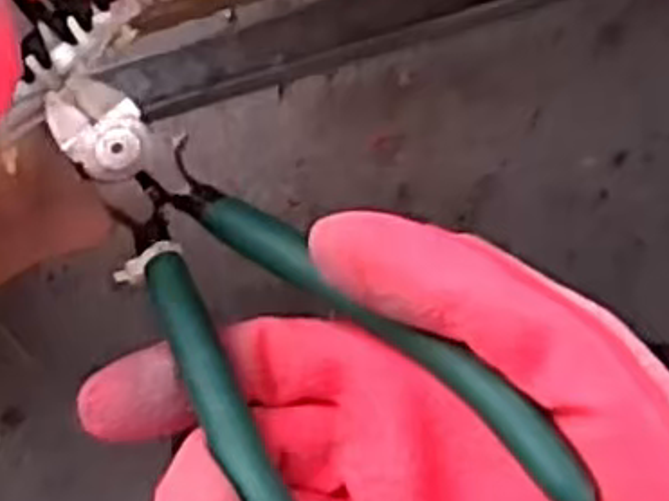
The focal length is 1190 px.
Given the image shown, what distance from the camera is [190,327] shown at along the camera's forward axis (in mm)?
258

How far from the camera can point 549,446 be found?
0.787ft

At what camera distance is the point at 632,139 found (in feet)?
2.86

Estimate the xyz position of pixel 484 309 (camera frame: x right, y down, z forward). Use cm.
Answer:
(2.9, 1.2, 23.9)

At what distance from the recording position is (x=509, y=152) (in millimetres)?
870

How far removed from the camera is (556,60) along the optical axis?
2.848 feet

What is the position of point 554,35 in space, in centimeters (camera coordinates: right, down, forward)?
(15.2, -15.1, 86.8)

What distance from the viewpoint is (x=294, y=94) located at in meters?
0.86

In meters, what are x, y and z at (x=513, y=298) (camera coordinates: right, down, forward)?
(0.034, 0.009, 0.239)

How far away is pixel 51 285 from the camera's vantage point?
34.56 inches

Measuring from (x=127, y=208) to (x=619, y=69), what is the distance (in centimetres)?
65.4

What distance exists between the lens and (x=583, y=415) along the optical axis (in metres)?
0.24

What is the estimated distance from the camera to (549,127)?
34.30 inches

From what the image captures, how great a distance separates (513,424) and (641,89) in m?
0.67
